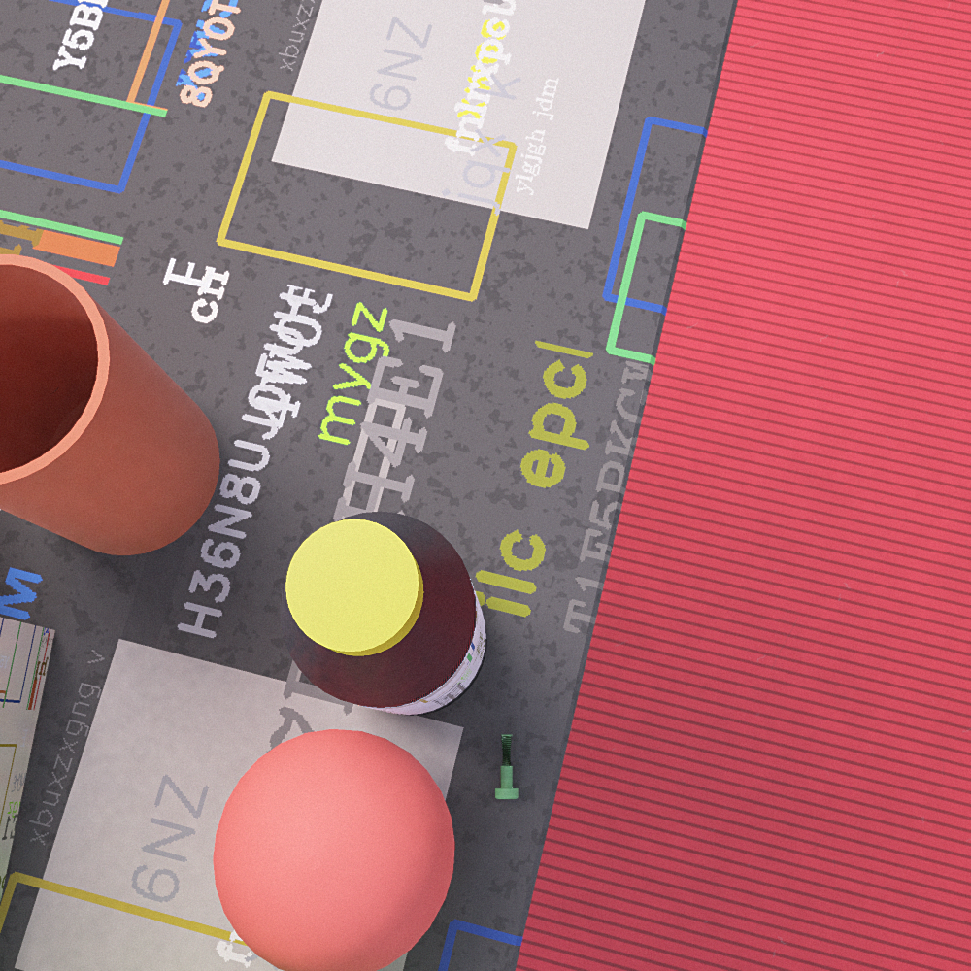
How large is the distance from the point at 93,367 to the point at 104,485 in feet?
0.26

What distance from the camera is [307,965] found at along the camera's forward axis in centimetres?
31.4

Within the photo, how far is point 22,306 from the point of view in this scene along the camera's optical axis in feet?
1.10

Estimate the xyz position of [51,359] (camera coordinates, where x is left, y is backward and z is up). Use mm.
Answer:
(143, -373, 42)

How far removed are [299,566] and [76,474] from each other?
0.09 m

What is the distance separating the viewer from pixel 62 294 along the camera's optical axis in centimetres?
32.2

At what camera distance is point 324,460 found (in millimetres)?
406

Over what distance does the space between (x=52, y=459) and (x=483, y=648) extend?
0.14 metres

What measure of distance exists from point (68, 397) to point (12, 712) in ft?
0.36

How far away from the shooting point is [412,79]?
439 mm

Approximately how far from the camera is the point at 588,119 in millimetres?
432

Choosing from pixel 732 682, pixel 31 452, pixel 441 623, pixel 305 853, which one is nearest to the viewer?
pixel 441 623

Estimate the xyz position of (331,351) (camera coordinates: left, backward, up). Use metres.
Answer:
(0.057, -0.415, 0.049)

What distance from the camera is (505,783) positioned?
0.37 meters

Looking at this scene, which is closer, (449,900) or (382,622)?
(382,622)

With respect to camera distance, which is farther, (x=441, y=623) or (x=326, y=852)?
(x=326, y=852)

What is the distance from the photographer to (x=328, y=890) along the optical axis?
30.5 centimetres
